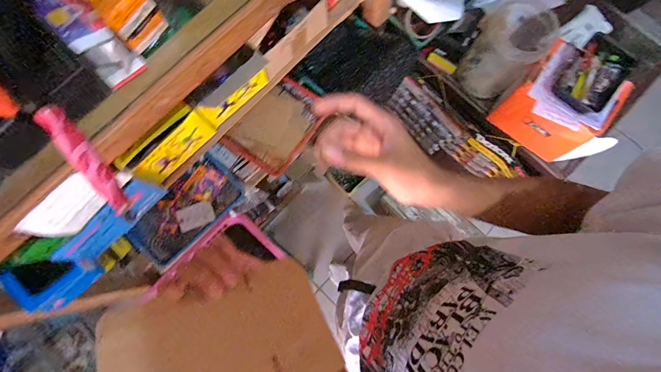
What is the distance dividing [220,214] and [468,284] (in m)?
0.70

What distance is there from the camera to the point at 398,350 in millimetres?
369

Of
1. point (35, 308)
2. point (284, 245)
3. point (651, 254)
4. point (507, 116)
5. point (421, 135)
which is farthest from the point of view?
point (284, 245)

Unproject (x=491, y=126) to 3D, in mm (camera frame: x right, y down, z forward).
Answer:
(441, -164, 891)

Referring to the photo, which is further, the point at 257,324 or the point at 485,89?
the point at 485,89

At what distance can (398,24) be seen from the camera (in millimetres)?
826

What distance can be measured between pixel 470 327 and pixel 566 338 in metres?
0.08

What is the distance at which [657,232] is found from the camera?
0.23 m

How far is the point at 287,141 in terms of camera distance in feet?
2.92

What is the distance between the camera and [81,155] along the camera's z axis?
318mm

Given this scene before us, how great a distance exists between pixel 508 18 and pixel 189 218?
0.93m

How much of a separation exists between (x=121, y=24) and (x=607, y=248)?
51.9cm

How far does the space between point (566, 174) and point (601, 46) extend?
0.31m

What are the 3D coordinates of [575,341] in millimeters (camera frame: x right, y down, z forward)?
(162, 103, 215)

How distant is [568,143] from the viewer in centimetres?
79.3

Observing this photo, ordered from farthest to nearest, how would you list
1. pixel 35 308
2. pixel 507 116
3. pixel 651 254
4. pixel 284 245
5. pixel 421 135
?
pixel 284 245 → pixel 421 135 → pixel 507 116 → pixel 35 308 → pixel 651 254

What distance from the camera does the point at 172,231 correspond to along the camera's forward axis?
86.2cm

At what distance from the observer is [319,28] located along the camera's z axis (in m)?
0.73

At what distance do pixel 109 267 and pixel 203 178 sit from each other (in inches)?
12.43

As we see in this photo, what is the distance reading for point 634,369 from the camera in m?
0.19

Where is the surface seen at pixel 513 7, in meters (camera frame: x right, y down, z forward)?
(0.419, -0.408, 0.743)

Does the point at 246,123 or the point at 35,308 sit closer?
the point at 35,308

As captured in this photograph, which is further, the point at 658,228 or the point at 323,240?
the point at 323,240
